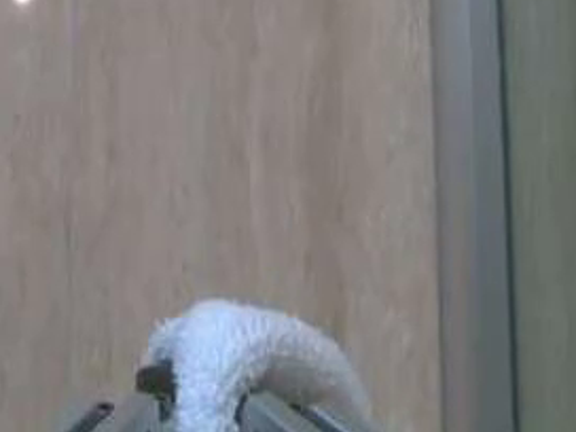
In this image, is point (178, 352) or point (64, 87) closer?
point (178, 352)

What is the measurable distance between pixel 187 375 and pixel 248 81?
0.32m

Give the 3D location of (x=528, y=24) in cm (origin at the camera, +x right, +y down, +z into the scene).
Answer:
(16.8, -10.4, 52.9)

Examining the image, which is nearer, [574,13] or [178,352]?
[178,352]

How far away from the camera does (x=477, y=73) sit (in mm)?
486

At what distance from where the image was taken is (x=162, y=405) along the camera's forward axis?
0.17 metres

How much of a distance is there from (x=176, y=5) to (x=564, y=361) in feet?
1.08

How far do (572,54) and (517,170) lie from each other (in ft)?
0.29

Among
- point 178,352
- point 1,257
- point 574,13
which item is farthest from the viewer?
point 574,13

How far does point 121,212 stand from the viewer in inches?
17.42

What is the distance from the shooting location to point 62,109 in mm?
433

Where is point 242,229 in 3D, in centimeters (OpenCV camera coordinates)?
(-3.1, 0.6, 46.7)

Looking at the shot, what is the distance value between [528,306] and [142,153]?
27.7 centimetres

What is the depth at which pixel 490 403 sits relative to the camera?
474 millimetres

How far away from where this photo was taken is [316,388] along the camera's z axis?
0.18 m

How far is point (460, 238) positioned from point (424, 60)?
3.84 inches

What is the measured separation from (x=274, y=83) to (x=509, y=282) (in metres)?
0.18

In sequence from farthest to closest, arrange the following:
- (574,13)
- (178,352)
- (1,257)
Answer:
(574,13), (1,257), (178,352)

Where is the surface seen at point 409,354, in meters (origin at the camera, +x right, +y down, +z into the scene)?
(0.080, 0.070, 0.498)

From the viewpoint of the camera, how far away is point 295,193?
480mm

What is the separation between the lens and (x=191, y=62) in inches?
18.14

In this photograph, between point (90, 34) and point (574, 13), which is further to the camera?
point (574, 13)

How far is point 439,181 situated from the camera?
50.3 centimetres
